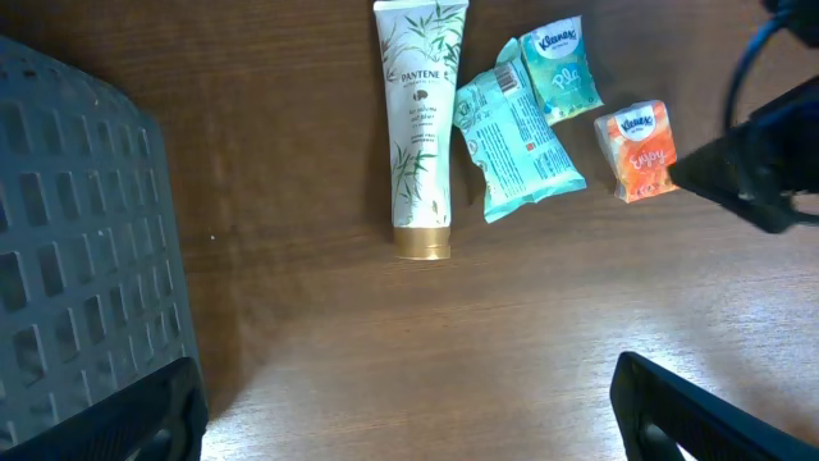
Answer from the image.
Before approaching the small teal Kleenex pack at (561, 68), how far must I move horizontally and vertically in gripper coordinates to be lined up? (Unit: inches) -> right 4.6, up 1.7
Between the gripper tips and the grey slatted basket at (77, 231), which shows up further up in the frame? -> the grey slatted basket at (77, 231)
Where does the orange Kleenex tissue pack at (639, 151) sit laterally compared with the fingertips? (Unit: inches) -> right 7.4
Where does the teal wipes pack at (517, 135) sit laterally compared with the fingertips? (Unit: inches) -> right 3.3
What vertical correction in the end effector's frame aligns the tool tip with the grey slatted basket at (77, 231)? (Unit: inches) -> down 1.2
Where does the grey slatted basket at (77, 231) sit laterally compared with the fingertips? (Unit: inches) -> left 7.4
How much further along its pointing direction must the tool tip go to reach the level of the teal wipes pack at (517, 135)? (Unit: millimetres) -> 255
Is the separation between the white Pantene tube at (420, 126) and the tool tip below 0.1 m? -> no
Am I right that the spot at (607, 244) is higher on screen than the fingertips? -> yes
